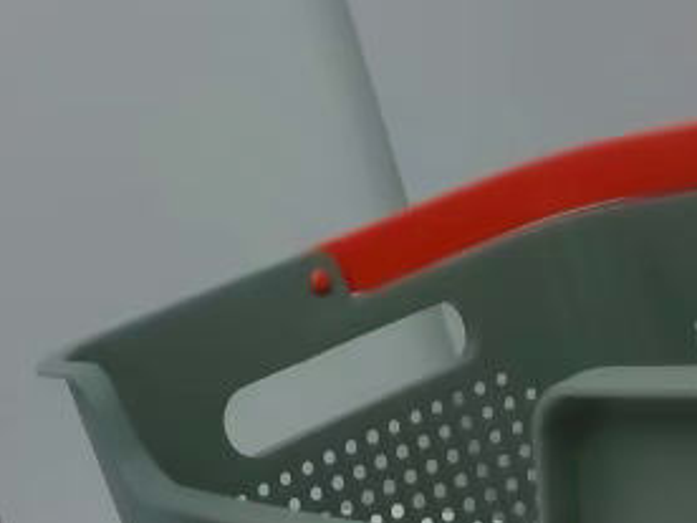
How far back from point <455, 514> is point <223, 145> along the optical axis? Answer in a sentence.
Depth difference is 300 millimetres.
What is the direct line distance between point <455, 514> and point <223, 145>? Tell me briefly.
About 362 millimetres apart.
which of point <498, 253> and point <36, 56> does the camera see from farther away
Tell me briefly.
Point <36, 56>.
Pick the nearer of point <556, 114> and point <167, 170>. Answer in a sentence.
Point <556, 114> sits closer.
Is point <248, 309> nearer than 1000 millimetres to the camera or not?
yes
What's the spatial distance between point <556, 114> and point <36, 56>? Answer in a sentence.
That's roughly 290 millimetres.
Give the 3D distance separating point <167, 170> and point <248, 309>. Answer in a sentence.
That's roughly 340 millimetres.
